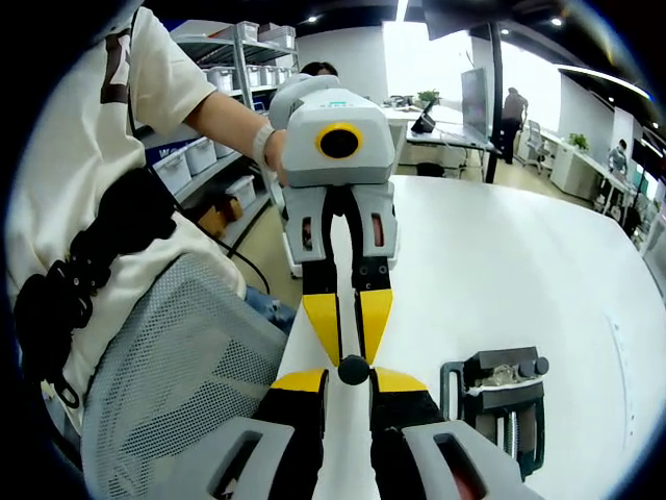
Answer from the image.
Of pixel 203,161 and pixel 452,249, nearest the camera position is pixel 452,249.
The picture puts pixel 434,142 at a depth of 53 cm.
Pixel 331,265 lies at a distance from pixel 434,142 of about 59 cm.
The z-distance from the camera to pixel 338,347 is 13 cm.
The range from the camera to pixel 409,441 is 5 cm.
